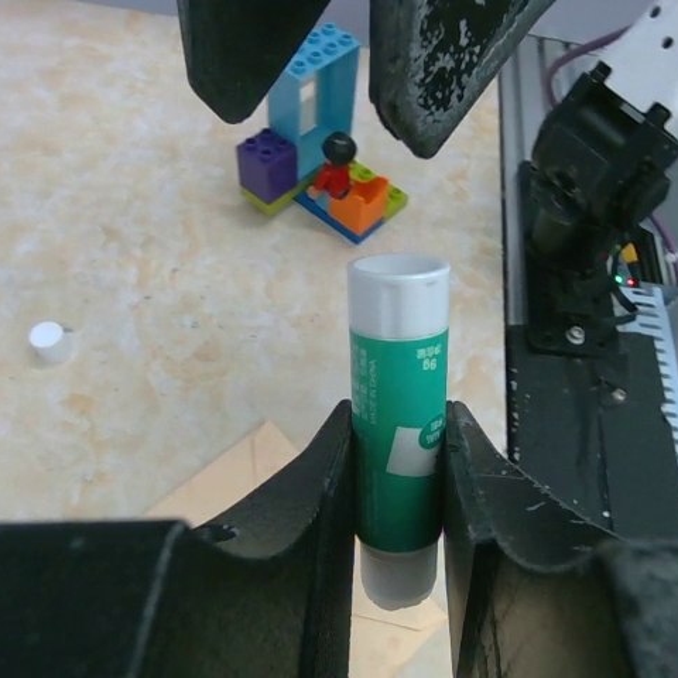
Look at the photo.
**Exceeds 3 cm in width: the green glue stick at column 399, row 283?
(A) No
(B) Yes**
(A) No

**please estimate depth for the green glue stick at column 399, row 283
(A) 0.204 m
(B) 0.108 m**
(B) 0.108 m

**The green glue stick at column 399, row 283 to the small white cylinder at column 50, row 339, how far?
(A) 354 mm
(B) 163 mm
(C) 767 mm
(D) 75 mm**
(A) 354 mm

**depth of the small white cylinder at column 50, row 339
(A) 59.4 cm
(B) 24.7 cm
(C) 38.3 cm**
(C) 38.3 cm

